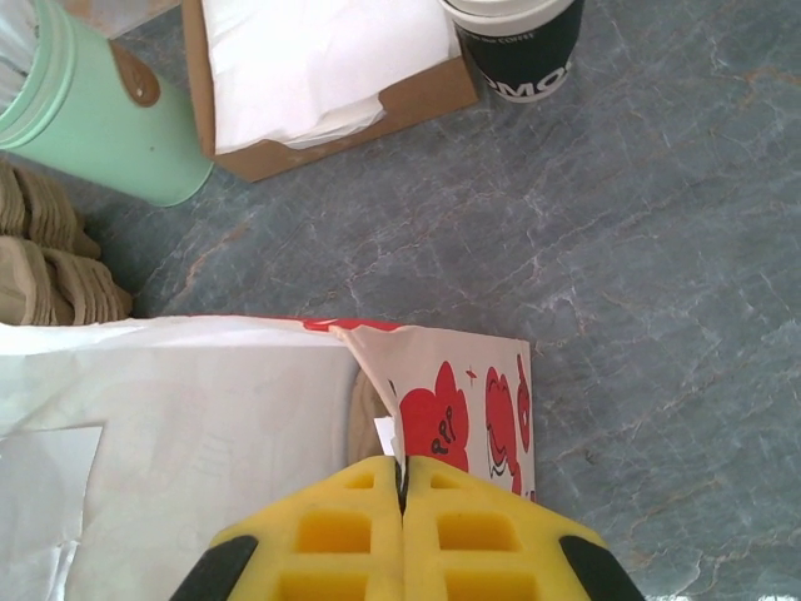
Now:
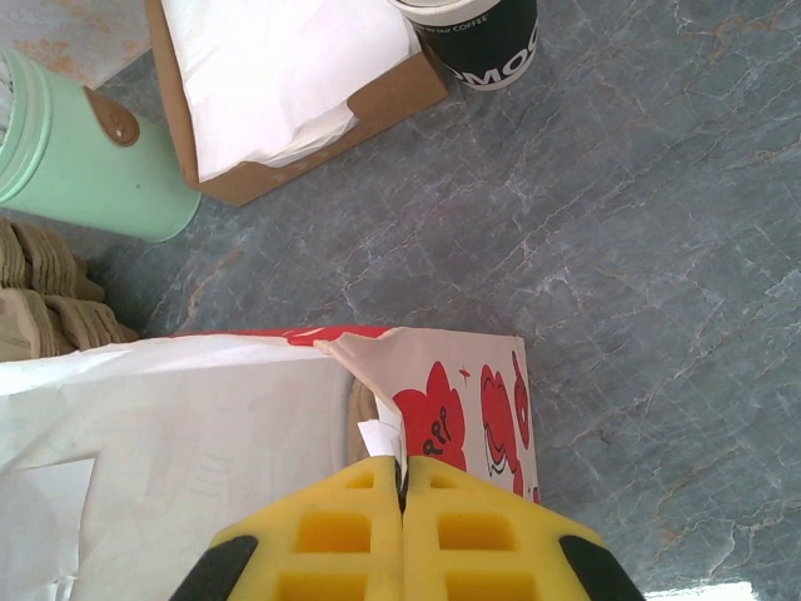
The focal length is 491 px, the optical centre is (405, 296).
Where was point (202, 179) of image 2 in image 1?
[218, 151]
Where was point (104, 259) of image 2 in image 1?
[103, 216]
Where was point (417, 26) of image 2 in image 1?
[461, 31]
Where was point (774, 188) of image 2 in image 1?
[783, 239]
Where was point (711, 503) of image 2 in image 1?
[682, 532]
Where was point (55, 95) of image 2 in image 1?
[80, 46]
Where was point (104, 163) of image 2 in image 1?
[121, 121]
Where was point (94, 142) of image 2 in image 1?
[114, 98]
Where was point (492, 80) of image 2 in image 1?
[525, 94]
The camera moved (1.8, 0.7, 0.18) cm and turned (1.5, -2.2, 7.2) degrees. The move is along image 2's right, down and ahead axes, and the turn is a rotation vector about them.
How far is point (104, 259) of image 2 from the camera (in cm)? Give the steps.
In image 1: (103, 216)
Lens distortion: small
With the camera's turn undone = (103, 216) rotated by (-1.5, 2.2, -7.2) degrees = (123, 267)
Parallax in x = 123 - 104 = 19 px
Pixels from centre = 123 - 405 = -282 px
Depth = (focal length * move right - pixels from centre * move ahead) / parallax = (491 * 1.8 - (-282) * 0.18) / 19 = (883.8 - (-50.76)) / 19 = 934.56 / 19 = 49.2 cm
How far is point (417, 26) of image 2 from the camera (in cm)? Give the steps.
In image 1: (461, 31)
Lens distortion: small
With the camera's turn undone = (461, 31) rotated by (-1.5, 2.2, -7.2) degrees = (447, 40)
Parallax in x = 447 - 417 = 30 px
Pixels from centre = 447 - 405 = 42 px
Depth = (focal length * move right - pixels from centre * move ahead) / parallax = (491 * 1.8 - 42 * 0.18) / 30 = (883.8 - 7.56) / 30 = 876.24 / 30 = 29.2 cm
